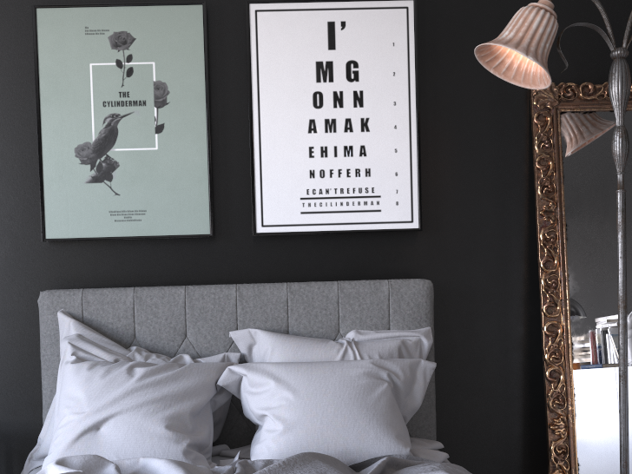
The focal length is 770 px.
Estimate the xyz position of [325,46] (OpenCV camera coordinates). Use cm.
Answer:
(4, -87, 362)

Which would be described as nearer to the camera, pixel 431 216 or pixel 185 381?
pixel 185 381

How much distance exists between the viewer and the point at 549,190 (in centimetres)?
362

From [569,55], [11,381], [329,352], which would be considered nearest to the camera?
[329,352]

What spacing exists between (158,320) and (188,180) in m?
0.66

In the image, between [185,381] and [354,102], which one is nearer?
[185,381]

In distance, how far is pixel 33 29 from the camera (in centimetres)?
352

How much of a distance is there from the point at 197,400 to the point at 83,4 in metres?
1.89

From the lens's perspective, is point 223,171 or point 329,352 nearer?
point 329,352

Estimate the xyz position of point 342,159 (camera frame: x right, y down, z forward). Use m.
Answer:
(0.12, -0.36, 3.61)

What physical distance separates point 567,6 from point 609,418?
1926 mm

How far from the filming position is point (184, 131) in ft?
11.7

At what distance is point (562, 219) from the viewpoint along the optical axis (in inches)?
142

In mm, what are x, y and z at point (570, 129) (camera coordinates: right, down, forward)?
(1186, -496, 3688)

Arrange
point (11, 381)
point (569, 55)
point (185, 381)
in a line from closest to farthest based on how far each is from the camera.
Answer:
point (185, 381) → point (11, 381) → point (569, 55)

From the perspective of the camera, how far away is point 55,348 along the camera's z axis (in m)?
3.38

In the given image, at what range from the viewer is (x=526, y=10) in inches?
118

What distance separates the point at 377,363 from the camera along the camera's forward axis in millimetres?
3076

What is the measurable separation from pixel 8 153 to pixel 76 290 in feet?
2.40

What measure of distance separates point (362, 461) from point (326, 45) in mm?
1895

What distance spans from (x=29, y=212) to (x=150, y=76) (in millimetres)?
845

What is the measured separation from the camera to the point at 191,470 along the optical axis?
95.1 inches

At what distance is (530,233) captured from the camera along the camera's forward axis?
3.70 m
